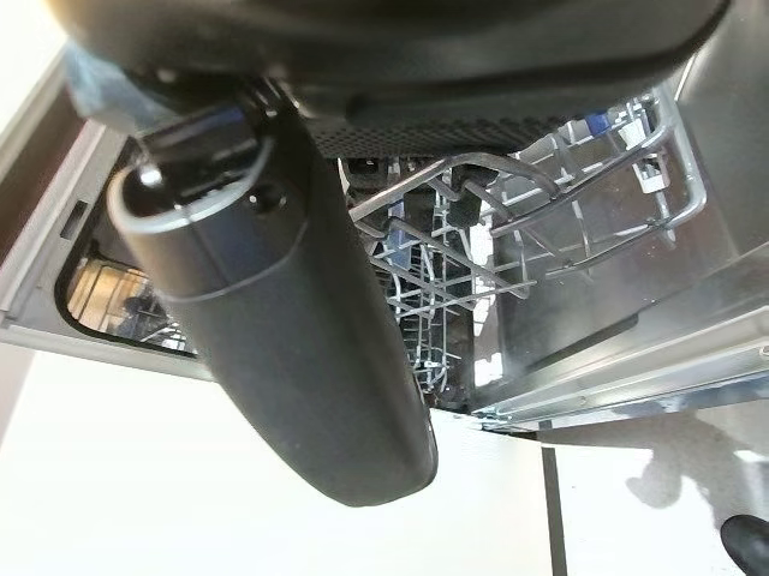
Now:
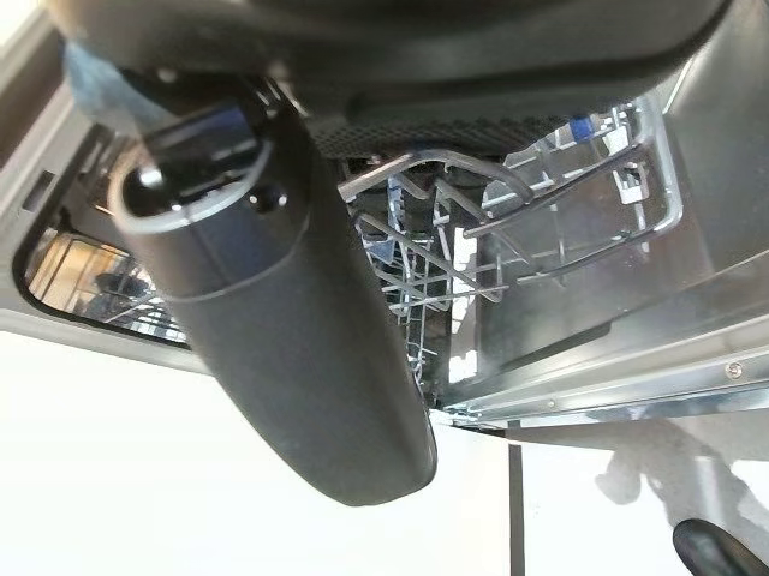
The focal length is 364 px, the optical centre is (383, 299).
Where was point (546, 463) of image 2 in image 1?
[582, 465]
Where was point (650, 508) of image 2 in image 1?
[694, 506]
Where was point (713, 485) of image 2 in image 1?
[758, 479]
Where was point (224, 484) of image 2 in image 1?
[261, 494]
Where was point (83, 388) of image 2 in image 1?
[125, 405]
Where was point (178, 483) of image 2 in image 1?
[217, 494]
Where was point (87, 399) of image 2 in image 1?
[128, 415]
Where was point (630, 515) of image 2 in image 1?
[673, 515]
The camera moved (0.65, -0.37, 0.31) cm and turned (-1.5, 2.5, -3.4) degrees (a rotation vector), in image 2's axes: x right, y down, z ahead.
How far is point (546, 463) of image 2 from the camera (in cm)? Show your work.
Same point in image 1: (582, 465)
Lens distortion: small
With the camera's turn undone = (582, 465) rotated by (1.5, -2.5, 3.4) degrees = (550, 461)
Parallax in x = 550 − 546 = 4 px, too small to triangulate
Estimated depth ≈ 80.8 cm
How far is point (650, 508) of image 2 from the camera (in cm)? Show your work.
Same point in image 1: (694, 506)
Lens distortion: small
With the camera's turn undone = (694, 506) rotated by (1.5, -2.5, 3.4) degrees = (652, 503)
Parallax in y = 503 − 508 = -5 px, too small to triangulate
Estimated depth ≈ 66.1 cm
